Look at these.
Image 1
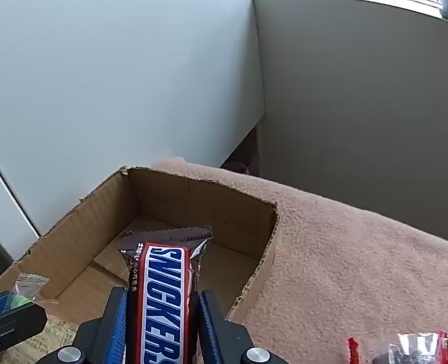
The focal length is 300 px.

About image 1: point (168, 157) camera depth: 17.4 in
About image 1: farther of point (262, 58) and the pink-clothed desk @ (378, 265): point (262, 58)
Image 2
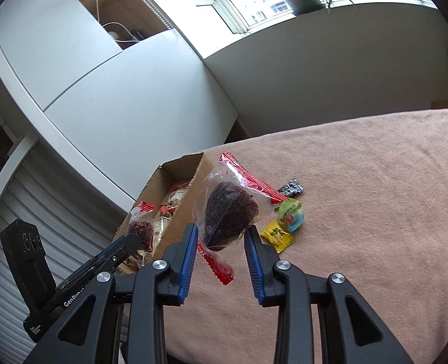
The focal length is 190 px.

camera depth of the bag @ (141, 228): 6.3 in
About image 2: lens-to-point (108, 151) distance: 15.2 in
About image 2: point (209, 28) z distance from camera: 28.9 in
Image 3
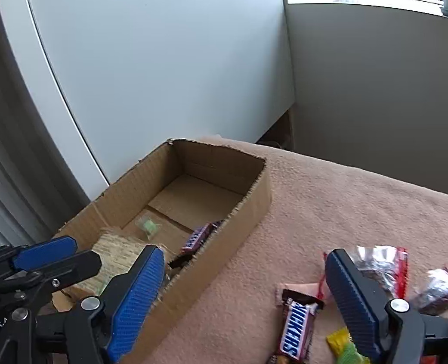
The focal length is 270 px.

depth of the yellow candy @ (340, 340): 6.9 in
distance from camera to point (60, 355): 8.1 in
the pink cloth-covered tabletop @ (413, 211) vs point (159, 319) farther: the pink cloth-covered tabletop @ (413, 211)
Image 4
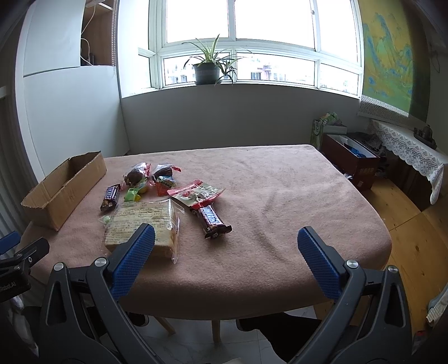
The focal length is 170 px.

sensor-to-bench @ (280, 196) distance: 11.8 in
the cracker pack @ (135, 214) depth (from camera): 8.7 in
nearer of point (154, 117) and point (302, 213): point (302, 213)
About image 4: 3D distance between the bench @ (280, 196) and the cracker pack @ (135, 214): 9.5 in
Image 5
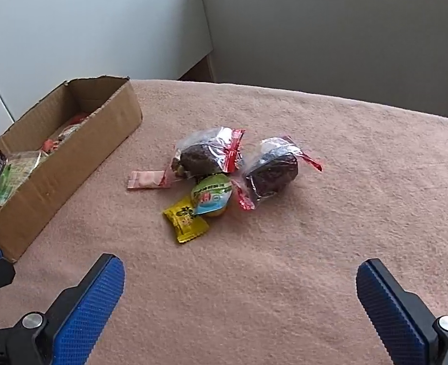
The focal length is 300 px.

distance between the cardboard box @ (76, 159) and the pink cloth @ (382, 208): 12.0 in
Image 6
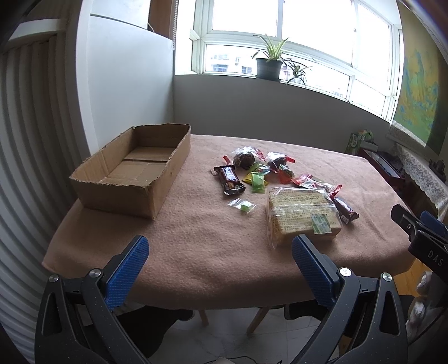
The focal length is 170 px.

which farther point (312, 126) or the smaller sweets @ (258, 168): point (312, 126)
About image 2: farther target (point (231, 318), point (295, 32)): point (295, 32)
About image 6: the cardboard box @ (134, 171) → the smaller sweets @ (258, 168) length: 9.9 in
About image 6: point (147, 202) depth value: 8.0 in
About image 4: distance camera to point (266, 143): 37.2 in
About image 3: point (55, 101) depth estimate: 10.3 in
